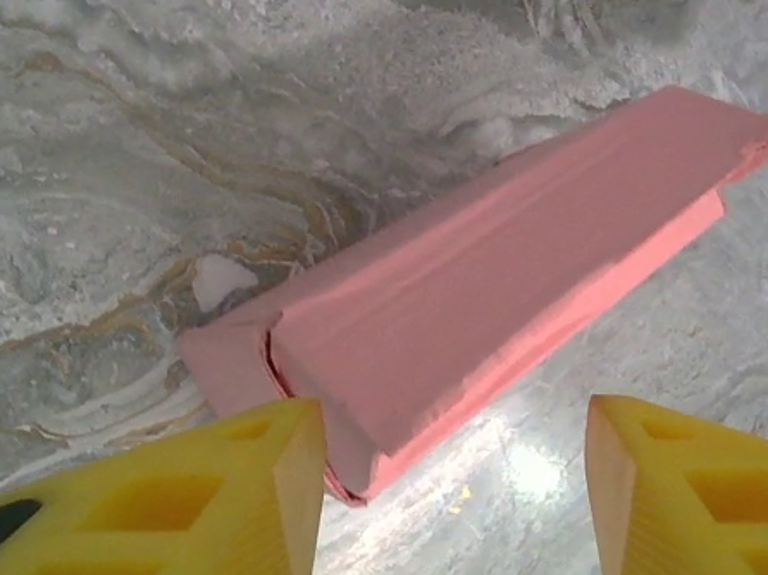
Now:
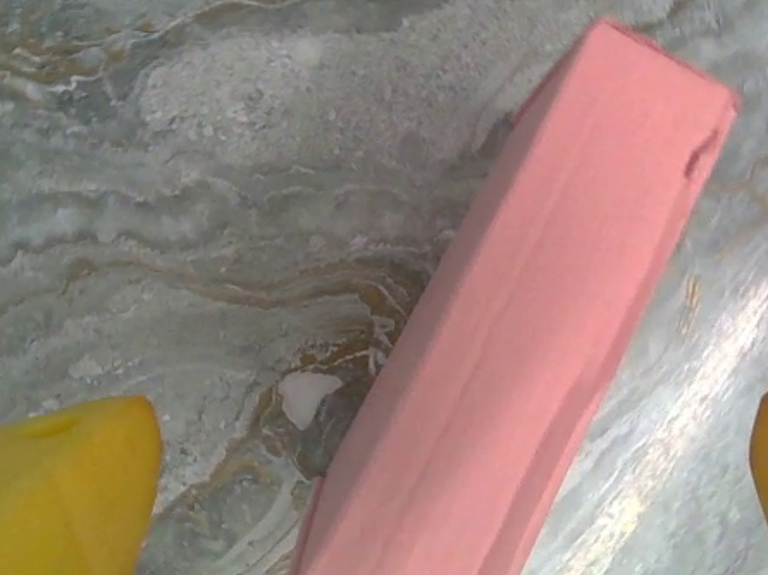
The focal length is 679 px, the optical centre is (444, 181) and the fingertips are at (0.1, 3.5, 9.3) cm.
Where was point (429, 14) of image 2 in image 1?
[443, 12]
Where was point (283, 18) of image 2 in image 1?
out of view
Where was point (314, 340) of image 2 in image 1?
[247, 232]
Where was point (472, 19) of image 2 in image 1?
[473, 34]
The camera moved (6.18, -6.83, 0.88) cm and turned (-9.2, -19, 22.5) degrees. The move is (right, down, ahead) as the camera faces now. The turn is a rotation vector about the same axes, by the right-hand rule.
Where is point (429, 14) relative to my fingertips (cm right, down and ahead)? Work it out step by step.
In image 1: (443, 12)
Lens distortion: small
Corrected for the turn = (443, 12) rotated by (9.2, 19, -22.5) degrees = (581, -149)
Parallax in y = -149 − 14 = -163 px
Pixels from centre = -149 − 181 = -330 px
Depth = (focal length × move down − pixels from centre × move ahead) ÷ parallax = (679 × (-6.83) − (-330) × 0.88) ÷ (-163) = (-4637.57 − (-290.4)) ÷ (-163) = -4347.17 ÷ (-163) = 26.7 cm
Right of the camera = (x − centre x) × depth ÷ focal length = (429 − 444) × 26.7 ÷ 679 = -0.6 cm
Down from the camera = (y − centre y) × depth ÷ focal length = (14 − 181) × 26.7 ÷ 679 = -6.6 cm
Offset = (right, down, depth) − fingertips = (-0.6, -6.6, 26.7) − (0.1, 3.5, 9.3) = (-0.7, -10.1, 17.4) cm
Is that point where the fingertips would close? no
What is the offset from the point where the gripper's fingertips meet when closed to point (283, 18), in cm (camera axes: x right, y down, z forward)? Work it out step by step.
In image 1: out of view, so can't triangulate
Depth ≈ 26.1 cm
Right of the camera = (x − centre x) × depth ÷ focal length = (283 − 444) × 26.1 ÷ 679 = -6.2 cm
Down from the camera = (y − centre y) × depth ÷ focal length = (18 − 181) × 26.1 ÷ 679 = -6.3 cm
Offset = (right, down, depth) − fingertips = (-6.2, -6.3, 26.1) − (0.1, 3.5, 9.3) = (-6.3, -9.8, 16.8) cm
Is that point where the fingertips would close? no
